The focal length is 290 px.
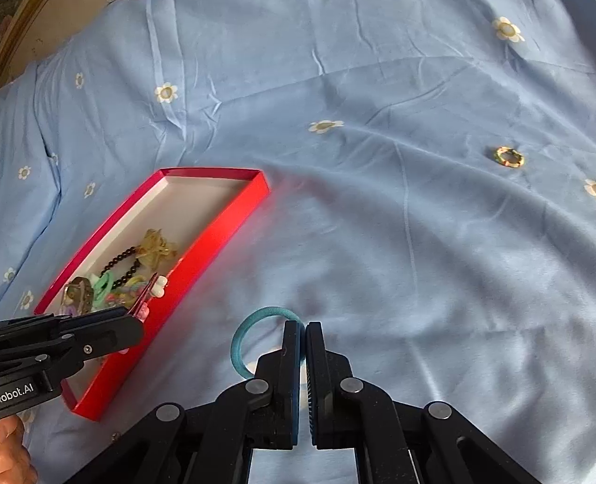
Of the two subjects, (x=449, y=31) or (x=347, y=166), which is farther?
(x=449, y=31)

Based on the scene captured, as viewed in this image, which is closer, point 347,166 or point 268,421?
point 268,421

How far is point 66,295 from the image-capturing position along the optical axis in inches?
9.74

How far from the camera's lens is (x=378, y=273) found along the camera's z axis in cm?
18.1

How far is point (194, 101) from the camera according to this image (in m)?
0.447

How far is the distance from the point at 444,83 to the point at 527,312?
1.029 feet

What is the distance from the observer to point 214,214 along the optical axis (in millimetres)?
297

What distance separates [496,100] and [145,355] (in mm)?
467

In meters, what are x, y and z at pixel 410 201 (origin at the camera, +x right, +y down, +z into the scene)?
(0.085, -0.031, 0.205)

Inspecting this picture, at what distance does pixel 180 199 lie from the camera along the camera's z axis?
347 millimetres

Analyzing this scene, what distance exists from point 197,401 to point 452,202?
0.227 m

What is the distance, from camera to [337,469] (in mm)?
105

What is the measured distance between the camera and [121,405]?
0.162 meters

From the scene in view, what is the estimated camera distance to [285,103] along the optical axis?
406 millimetres

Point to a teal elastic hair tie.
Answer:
(243, 330)

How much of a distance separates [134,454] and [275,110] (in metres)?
0.443

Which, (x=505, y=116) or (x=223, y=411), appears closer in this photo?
(x=223, y=411)

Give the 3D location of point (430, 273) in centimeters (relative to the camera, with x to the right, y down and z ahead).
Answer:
(8.2, 1.9, 16.5)

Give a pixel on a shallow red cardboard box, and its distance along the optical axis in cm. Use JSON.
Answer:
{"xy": [218, 233], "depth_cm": 24.7}
